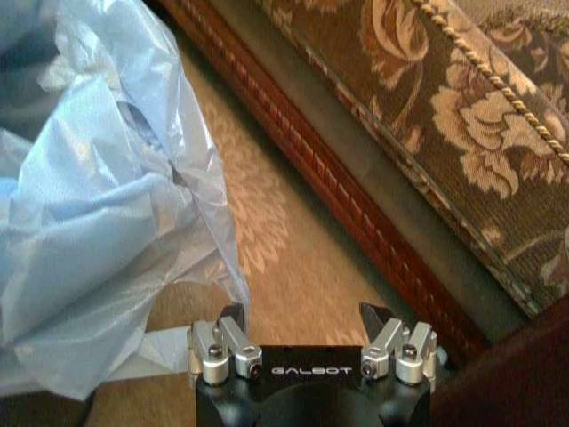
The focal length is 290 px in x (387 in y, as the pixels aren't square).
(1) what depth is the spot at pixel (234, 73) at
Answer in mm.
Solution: 729 mm
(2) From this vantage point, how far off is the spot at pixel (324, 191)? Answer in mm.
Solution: 698 mm
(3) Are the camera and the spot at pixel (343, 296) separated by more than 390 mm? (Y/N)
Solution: Y
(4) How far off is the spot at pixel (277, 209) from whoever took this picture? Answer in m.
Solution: 0.723 m
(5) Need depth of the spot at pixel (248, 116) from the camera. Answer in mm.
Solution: 876 mm
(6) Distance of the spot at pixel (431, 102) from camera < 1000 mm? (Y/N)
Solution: Y
